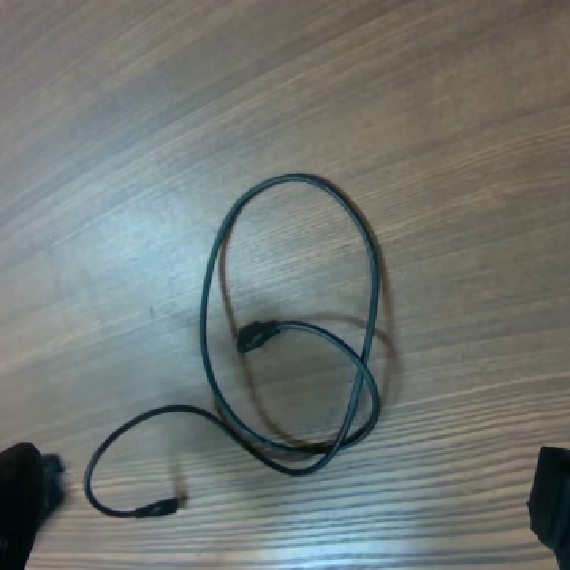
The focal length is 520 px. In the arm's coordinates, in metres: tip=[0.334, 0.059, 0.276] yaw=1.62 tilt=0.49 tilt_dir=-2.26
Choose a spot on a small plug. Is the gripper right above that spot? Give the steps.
Small plug: pixel (258, 333)
Where the gripper would land: (448, 295)
Gap right in the image ≈ -0.148 m
Gap up in the image ≈ -0.040 m
Image right, in the arm's axes = (cos(yaw), sin(yaw)) = (cos(1.62), sin(1.62)) = (-0.049, 0.999)
Image up, in the arm's axes = (-sin(yaw), cos(yaw)) = (-0.999, -0.049)
Move = gap right × image right + gap up × image up = -0.148 × (-0.049, 0.999) + (-0.040) × (-0.999, -0.049) = (0.047, -0.146) m
Target = tip + move = (0.334, 0.059) + (0.047, -0.146) = (0.381, -0.087) m
Length of the move = √(0.047² + (-0.146)²) = 0.153 m
Lined up (within 0.02 m)? 0.153 ≥ 0.02, so no
